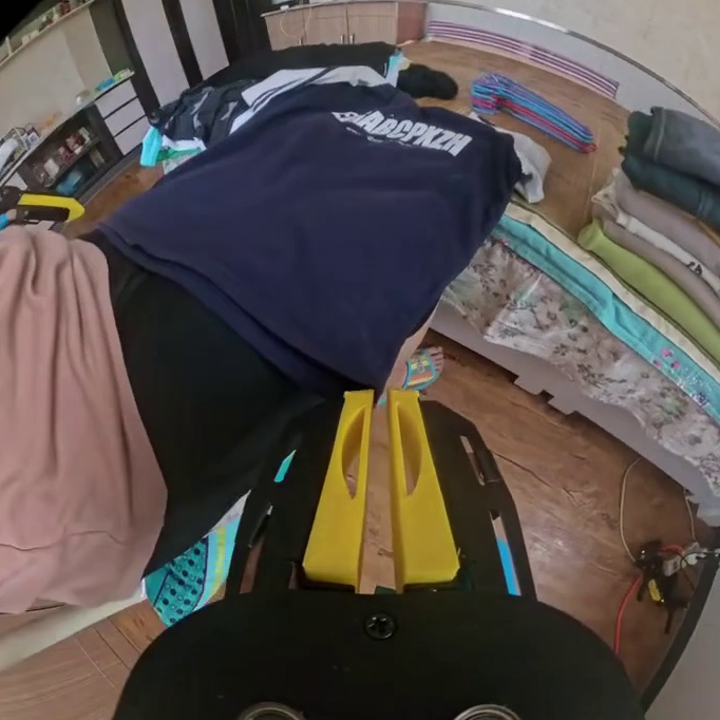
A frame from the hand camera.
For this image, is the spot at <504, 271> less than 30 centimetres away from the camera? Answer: No.
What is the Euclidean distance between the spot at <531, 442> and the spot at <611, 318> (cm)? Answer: 62.1
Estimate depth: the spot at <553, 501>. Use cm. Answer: 81.4
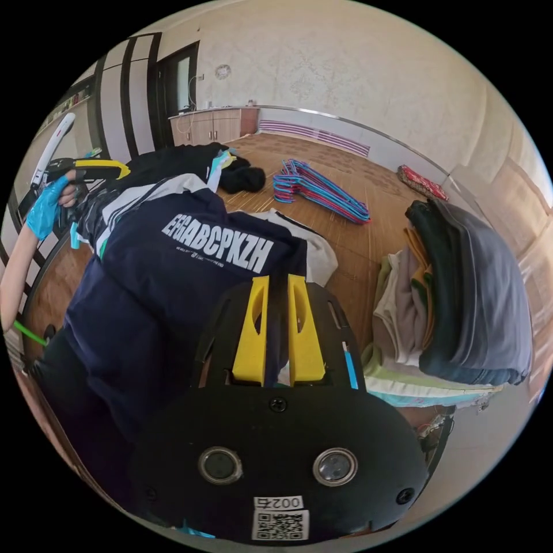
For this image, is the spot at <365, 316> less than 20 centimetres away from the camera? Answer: No.
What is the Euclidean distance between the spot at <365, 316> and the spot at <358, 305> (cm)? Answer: 3.5
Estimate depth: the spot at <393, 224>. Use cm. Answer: 66.6
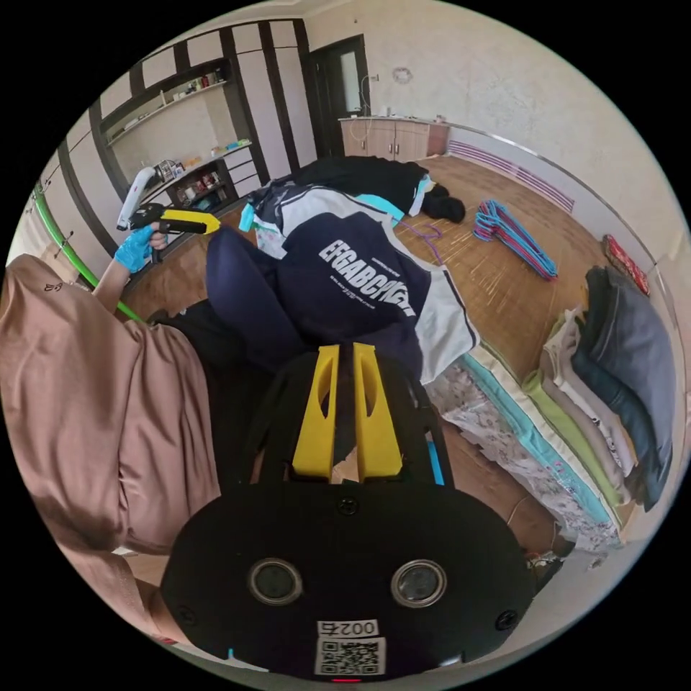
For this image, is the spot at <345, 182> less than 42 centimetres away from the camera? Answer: No.
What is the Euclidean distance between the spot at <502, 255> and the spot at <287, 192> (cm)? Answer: 94.7
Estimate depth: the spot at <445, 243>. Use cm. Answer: 62.7
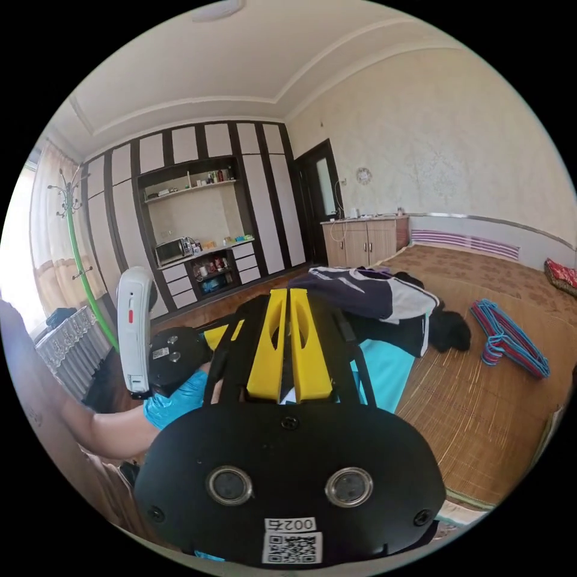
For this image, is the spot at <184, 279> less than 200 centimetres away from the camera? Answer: No.
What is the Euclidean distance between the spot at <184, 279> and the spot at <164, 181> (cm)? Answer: 222.1
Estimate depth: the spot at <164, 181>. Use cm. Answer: 254.8
